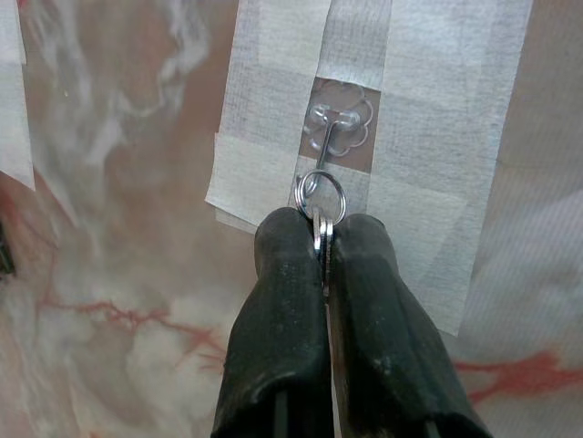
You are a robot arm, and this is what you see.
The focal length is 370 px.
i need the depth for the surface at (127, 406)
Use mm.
Approximately 196 millimeters.

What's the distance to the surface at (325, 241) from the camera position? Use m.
Somewhere near 0.109 meters.

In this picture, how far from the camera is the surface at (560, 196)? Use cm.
Depth: 8.9 centimeters.

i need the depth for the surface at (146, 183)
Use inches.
5.9 inches, roughly.

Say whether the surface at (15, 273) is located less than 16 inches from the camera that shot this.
Yes

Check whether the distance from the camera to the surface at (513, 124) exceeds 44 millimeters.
Yes

